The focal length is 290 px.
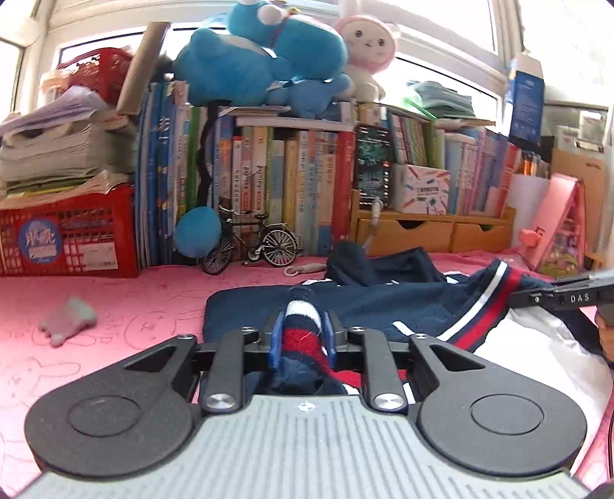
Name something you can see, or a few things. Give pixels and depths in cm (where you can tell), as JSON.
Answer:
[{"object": "red crate", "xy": [65, 238], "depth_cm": 32.6}, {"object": "navy jacket", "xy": [383, 303], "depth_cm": 30.9}, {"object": "pink mat", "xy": [114, 307], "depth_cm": 28.9}, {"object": "model bicycle", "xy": [250, 245], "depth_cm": 46.2}, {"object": "pink toy house", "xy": [564, 227]}, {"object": "grey toy", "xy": [66, 320], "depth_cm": 23.0}]

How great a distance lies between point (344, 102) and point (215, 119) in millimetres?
248

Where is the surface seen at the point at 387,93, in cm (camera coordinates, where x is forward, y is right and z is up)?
(57.7, 18.5, 35.6)

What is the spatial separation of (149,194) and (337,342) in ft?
1.242

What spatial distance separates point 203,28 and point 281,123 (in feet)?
0.668

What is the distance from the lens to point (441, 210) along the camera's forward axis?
54.6 centimetres

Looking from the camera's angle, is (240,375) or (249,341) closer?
(240,375)

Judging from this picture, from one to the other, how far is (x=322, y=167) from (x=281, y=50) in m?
0.224

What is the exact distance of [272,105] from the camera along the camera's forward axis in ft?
1.393

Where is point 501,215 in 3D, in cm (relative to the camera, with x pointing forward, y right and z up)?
(64.7, 52.7, 8.8)

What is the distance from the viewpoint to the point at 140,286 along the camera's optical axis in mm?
348

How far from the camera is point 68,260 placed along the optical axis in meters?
0.334

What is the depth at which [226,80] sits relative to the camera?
37.7 cm

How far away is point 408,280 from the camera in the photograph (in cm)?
40.5

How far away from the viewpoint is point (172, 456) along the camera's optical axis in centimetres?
3.9

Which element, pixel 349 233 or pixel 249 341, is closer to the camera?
pixel 249 341

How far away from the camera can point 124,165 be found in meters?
0.356

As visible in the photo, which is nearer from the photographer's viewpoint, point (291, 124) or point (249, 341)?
point (249, 341)
